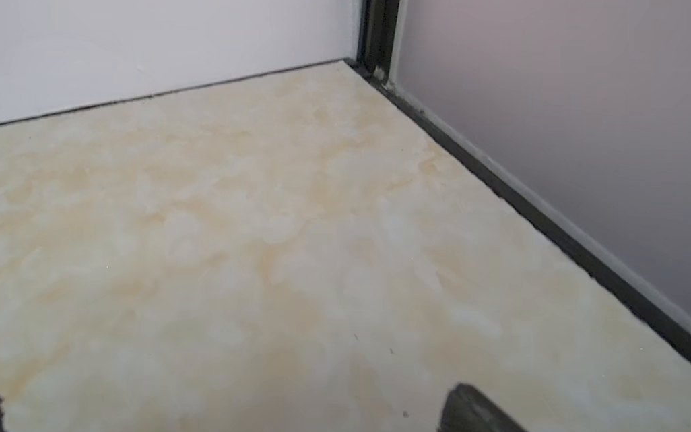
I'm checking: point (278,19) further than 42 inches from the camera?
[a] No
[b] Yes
a
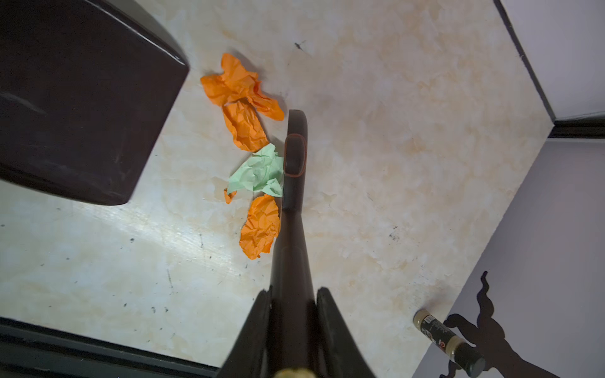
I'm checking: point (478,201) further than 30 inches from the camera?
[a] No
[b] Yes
a
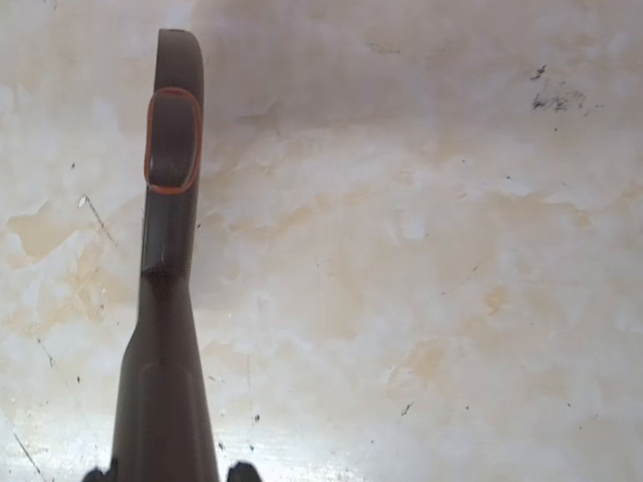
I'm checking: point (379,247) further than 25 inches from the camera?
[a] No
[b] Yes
a
